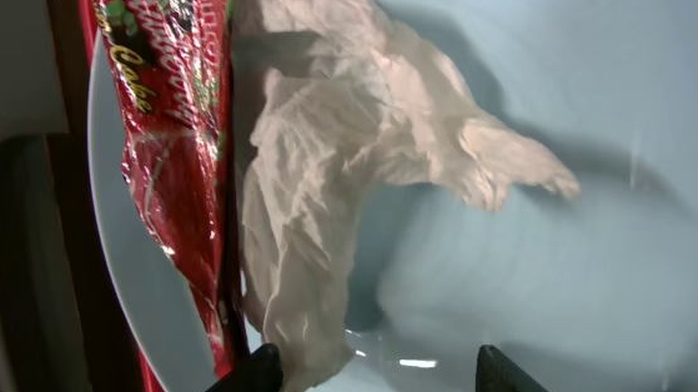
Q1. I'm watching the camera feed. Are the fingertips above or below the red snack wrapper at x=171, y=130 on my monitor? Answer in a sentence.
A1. In the image, the fingertips are below the red snack wrapper at x=171, y=130.

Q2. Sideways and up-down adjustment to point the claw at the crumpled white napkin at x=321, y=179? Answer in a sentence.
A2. Centering the claw on the crumpled white napkin at x=321, y=179 means moving it 1.3cm to the left and 4.1cm up.

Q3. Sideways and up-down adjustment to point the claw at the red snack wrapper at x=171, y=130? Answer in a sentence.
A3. Centering the claw on the red snack wrapper at x=171, y=130 means moving it 5.2cm to the left and 4.8cm up.

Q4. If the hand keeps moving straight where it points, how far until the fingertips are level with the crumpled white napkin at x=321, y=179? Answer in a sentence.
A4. The along-axis distance from the fingertips to the crumpled white napkin at x=321, y=179 works out to 1.4cm.

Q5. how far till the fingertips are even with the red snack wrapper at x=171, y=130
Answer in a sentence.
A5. Along the tool axis, the red snack wrapper at x=171, y=130 sits beyond the tool tip by 3.0cm.

